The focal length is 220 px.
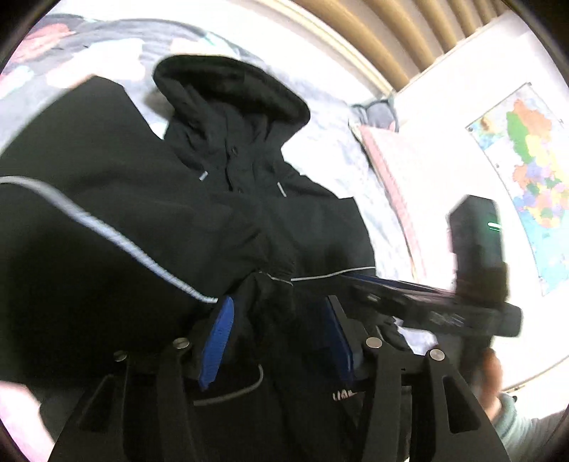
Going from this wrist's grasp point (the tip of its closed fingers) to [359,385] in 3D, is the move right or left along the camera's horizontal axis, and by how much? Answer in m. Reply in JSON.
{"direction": "right", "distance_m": 0.027}

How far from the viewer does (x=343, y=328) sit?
3.41 inches

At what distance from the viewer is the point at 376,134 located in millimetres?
681

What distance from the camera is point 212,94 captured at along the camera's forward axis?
25.6 cm

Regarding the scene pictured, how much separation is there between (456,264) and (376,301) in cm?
7.7

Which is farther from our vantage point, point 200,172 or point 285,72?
point 285,72

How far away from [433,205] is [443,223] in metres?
0.067

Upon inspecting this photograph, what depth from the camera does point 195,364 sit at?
6.5 centimetres

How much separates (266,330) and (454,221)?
7.35 inches

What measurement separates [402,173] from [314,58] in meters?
0.523

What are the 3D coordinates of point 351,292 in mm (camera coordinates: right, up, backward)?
(55, -40, -168)

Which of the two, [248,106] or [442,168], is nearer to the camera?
[248,106]

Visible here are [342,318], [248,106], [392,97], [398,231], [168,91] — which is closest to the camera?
[342,318]

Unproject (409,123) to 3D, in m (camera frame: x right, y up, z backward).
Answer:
(0.560, 0.531, -0.750)

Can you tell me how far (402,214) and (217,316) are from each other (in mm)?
654

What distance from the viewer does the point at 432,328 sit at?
123mm

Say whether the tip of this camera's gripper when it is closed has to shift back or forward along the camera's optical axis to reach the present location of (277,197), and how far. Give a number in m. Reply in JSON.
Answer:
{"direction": "forward", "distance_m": 0.166}

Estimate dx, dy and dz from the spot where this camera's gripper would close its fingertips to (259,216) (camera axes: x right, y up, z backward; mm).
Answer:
(-29, 66, -129)

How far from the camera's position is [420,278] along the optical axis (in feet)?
1.729

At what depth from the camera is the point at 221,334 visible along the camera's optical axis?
0.288 ft

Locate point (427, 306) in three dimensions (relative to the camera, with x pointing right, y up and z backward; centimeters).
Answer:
(9.9, -4.4, -12.3)

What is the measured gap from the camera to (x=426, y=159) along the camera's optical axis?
27.85 inches

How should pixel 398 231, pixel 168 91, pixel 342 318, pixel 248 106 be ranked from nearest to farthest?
pixel 342 318, pixel 168 91, pixel 248 106, pixel 398 231

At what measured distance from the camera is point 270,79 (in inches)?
10.62

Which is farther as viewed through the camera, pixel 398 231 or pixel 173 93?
pixel 398 231

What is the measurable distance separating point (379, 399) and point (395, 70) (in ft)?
3.500

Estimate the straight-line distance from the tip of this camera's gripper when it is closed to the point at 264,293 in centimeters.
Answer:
7.3
